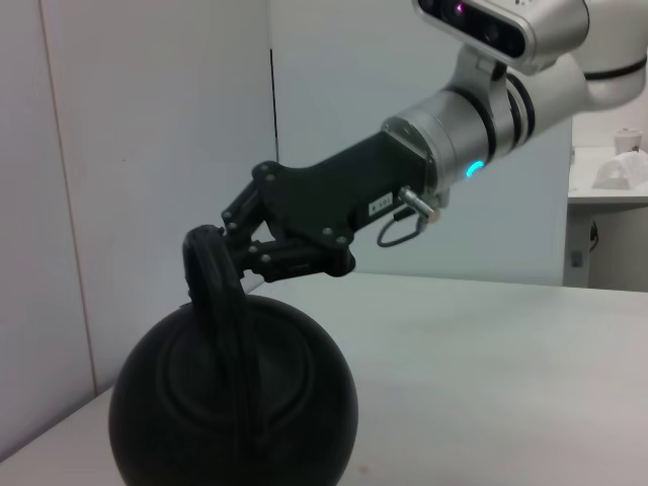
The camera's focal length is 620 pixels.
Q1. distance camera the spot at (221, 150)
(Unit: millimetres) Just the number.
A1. 771

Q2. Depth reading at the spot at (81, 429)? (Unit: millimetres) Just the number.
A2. 525

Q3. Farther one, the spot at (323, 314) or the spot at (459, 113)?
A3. spot at (323, 314)

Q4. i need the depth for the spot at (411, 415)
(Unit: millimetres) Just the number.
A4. 518

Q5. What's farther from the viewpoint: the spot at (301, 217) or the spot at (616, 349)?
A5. spot at (616, 349)

